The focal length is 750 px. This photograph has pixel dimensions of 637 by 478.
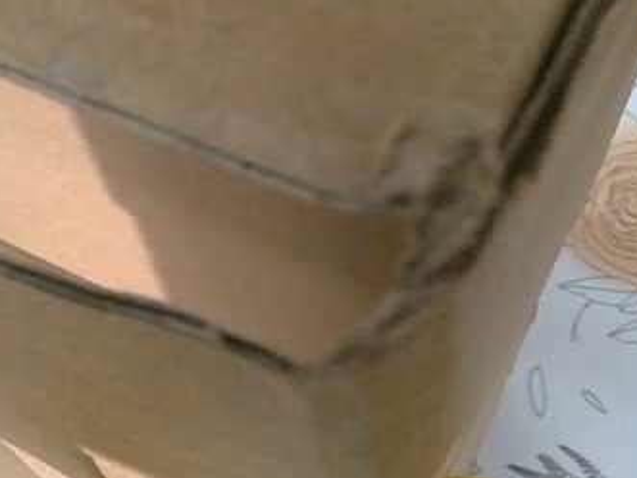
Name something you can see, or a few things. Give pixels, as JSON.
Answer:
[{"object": "folded-over wall", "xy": [224, 155]}]

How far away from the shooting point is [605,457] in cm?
19.1

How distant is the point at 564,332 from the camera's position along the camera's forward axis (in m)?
0.201

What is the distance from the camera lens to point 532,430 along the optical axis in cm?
19.6

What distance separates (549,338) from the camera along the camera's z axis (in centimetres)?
20.1

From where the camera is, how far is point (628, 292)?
202mm
